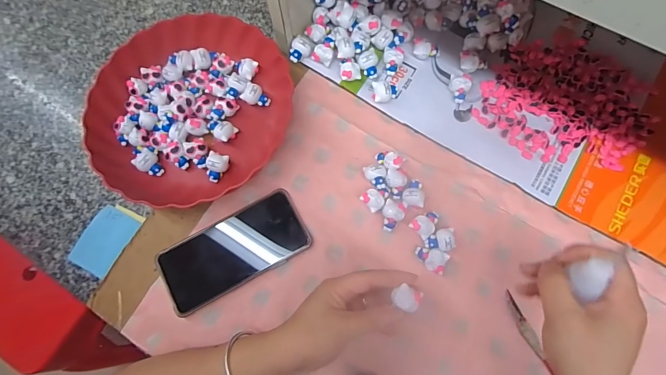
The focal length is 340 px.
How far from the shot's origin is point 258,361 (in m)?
0.300

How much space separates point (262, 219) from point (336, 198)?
0.296 feet

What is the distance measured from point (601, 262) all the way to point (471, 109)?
0.768 ft

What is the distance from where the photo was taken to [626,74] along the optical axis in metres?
0.430

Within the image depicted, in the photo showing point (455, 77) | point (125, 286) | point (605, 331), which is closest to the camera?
point (605, 331)

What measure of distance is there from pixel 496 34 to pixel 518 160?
0.164 metres

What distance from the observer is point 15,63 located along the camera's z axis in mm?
470

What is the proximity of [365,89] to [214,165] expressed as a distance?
0.206 meters

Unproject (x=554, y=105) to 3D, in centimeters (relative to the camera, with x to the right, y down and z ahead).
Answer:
(27.1, -10.0, 42.1)

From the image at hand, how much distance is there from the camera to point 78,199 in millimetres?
419

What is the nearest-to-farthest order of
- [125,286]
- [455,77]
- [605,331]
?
[605,331]
[125,286]
[455,77]

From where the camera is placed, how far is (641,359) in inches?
14.45

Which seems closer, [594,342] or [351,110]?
[594,342]

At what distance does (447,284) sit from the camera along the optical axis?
39.1cm

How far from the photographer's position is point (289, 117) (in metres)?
0.440

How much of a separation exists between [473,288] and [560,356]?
5.20 inches

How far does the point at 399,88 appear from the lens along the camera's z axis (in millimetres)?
436

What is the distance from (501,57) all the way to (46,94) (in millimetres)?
600

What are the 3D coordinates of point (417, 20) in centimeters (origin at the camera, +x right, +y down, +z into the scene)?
(10.9, -21.7, 44.6)

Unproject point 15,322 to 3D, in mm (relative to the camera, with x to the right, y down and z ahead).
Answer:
(-561, 238, 608)

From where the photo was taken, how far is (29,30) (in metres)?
0.485

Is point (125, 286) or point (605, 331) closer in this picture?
point (605, 331)

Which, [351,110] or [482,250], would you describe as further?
[351,110]
